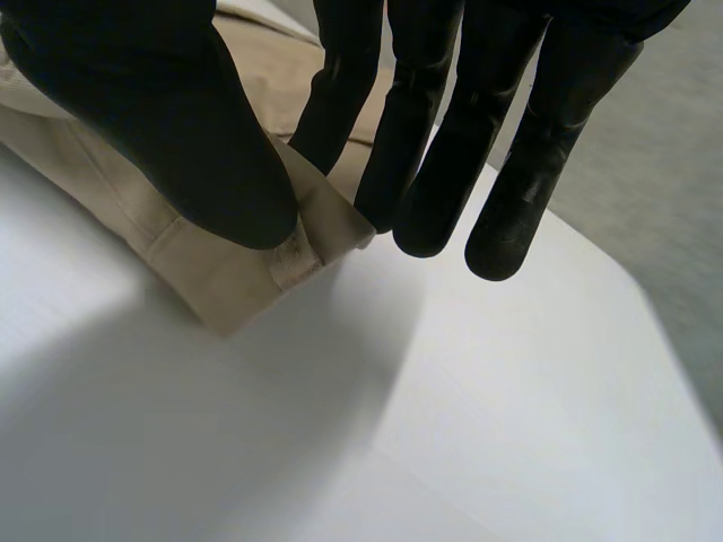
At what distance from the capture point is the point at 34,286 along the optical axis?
13.3 centimetres

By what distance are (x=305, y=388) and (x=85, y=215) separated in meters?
0.101

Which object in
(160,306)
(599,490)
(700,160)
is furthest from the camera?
(700,160)

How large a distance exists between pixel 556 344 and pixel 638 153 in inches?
15.86

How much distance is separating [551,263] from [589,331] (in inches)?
3.74

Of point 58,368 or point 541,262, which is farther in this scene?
point 541,262

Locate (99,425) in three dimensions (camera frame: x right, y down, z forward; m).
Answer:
(-0.070, 0.043, 0.120)

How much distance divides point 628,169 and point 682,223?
105mm

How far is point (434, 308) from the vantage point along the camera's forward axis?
252mm

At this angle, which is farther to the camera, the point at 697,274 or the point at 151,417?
the point at 697,274

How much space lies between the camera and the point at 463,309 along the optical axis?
0.268 metres

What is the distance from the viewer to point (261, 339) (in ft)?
0.561

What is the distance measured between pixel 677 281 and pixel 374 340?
0.614m

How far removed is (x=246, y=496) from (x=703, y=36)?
0.657 metres

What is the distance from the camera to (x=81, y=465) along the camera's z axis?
111mm

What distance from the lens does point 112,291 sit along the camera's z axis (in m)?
0.147

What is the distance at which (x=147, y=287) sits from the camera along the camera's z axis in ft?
0.510

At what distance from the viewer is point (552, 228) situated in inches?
22.39

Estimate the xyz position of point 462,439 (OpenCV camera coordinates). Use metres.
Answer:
(0.047, 0.077, 0.197)

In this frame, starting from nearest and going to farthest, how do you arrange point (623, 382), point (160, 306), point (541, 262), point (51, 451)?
point (51, 451) → point (160, 306) → point (623, 382) → point (541, 262)

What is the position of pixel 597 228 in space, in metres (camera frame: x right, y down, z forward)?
(0.341, -0.055, 0.630)

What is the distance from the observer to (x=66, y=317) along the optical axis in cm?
13.3

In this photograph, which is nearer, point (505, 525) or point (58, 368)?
point (58, 368)
